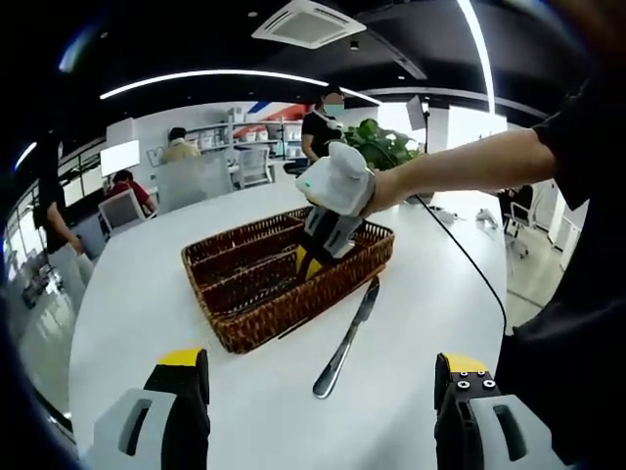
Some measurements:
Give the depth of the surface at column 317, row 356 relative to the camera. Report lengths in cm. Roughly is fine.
21

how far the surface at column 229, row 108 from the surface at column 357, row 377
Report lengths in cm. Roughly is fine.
521

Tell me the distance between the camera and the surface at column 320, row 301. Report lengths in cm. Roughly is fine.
28

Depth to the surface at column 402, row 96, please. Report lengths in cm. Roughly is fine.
352

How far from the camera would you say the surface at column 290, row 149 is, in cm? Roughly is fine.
424

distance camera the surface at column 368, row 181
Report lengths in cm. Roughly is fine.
22

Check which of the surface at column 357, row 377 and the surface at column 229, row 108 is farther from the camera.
surface at column 229, row 108

